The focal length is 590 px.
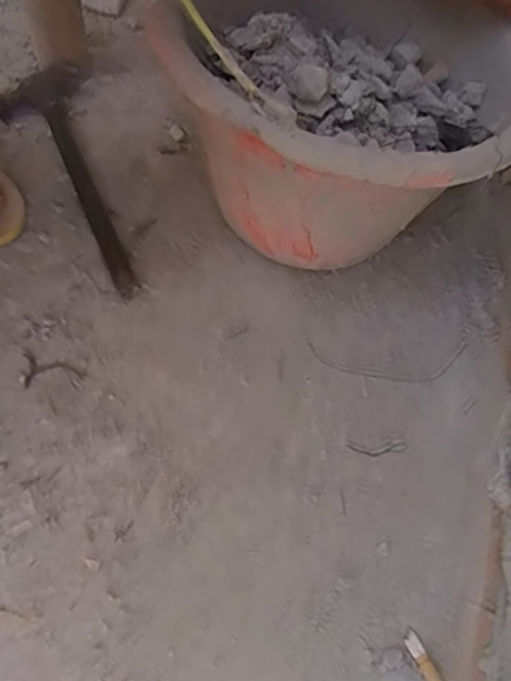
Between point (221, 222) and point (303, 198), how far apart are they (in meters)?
0.152

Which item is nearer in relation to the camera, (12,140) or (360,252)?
(360,252)

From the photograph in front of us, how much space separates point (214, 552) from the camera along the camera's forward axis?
1.544ft

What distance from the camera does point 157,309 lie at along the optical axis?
0.550 m

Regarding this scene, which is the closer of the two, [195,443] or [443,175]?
[443,175]

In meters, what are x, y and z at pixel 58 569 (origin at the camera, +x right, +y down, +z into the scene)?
(-0.152, 0.176, 0.454)

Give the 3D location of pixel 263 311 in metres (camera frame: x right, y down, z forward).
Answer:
(0.007, -0.028, 0.558)

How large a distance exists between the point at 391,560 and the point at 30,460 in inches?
11.90

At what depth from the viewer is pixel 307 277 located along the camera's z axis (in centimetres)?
57.6

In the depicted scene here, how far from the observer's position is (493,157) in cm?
38.1

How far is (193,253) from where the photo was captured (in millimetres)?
575

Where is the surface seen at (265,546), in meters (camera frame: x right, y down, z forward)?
(0.008, 0.163, 0.475)

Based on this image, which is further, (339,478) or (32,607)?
(339,478)

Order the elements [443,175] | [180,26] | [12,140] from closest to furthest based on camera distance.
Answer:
[443,175] → [180,26] → [12,140]

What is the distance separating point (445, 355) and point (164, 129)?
38.0cm

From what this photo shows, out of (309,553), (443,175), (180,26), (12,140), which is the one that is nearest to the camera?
(443,175)

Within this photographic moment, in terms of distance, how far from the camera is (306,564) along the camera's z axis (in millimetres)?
472

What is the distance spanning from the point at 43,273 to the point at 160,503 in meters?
0.249

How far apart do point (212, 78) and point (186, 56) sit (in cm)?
2.9

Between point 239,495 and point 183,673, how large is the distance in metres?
0.132

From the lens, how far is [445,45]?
1.597 ft

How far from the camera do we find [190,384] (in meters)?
0.525

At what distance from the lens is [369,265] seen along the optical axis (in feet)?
1.923
